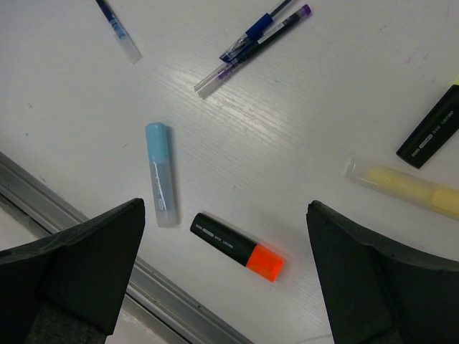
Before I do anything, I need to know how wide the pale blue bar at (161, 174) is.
2.4 centimeters
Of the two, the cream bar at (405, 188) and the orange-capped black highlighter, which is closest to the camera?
the cream bar
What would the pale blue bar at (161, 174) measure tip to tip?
11.9 centimeters
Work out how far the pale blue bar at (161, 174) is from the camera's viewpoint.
31.5 centimeters
